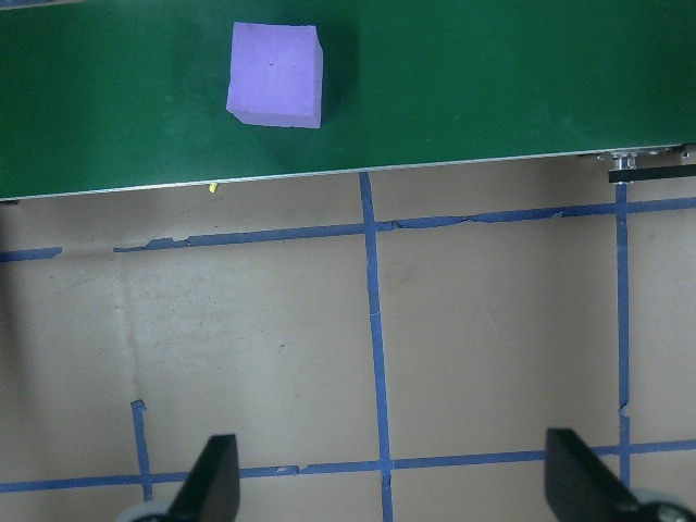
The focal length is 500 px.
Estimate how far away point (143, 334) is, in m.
0.502
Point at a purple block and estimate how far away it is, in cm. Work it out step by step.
Pixel: (275, 76)
Opposite edges: (273, 126), (277, 25)
Apparent size = sqrt((277 - 273)^2 + (126 - 25)^2) = 101 px
Physical size: about 7.0 cm
Depth = focal length * physical size / apparent size = 500 * 7.0 / 101 = 34.7 cm
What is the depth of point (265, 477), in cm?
51.6
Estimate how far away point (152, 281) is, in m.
0.496
